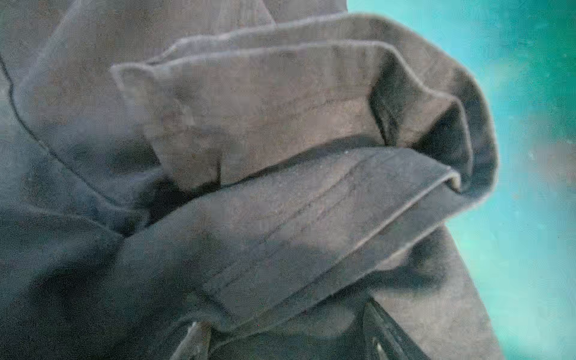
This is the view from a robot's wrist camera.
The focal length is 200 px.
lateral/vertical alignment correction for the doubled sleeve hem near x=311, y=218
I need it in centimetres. 1.3 to the right; 3.5 up
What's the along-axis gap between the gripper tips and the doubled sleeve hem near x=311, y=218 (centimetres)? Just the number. 1.4
